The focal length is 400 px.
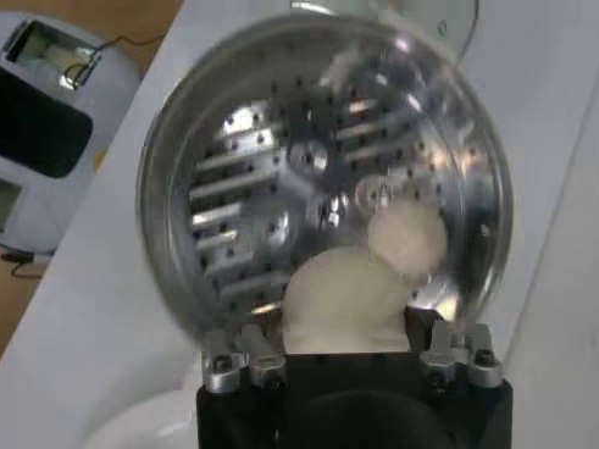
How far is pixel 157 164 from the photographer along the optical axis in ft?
1.042

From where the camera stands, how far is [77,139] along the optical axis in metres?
0.989

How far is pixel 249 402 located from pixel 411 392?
0.189ft

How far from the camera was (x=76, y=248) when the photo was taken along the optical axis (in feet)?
1.654

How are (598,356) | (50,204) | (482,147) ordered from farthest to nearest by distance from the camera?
(50,204)
(598,356)
(482,147)

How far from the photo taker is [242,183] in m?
0.375

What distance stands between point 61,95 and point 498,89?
40.06 inches

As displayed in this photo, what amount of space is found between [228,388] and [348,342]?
0.097 m

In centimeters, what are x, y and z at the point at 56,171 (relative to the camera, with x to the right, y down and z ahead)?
(-56.5, -12.4, 98.6)

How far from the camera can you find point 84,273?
1.648 feet

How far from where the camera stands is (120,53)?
3.522 ft

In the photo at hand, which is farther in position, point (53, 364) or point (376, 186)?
point (53, 364)

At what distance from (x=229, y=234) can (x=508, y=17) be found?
543 millimetres

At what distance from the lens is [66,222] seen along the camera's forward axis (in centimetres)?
99.2

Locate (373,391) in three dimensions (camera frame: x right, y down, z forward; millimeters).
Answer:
(26, 58, 137)

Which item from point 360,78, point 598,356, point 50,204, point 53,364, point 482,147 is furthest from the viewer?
point 50,204

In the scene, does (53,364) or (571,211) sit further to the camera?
(571,211)

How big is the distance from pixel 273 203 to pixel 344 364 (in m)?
0.234

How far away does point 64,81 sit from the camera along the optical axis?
1.087 meters

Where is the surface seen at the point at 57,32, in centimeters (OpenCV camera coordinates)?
(-59.9, -47.8, 105.4)

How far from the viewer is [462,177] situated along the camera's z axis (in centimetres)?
36.0

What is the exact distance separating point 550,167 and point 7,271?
1.383 m

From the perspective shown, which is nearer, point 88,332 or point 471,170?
point 471,170
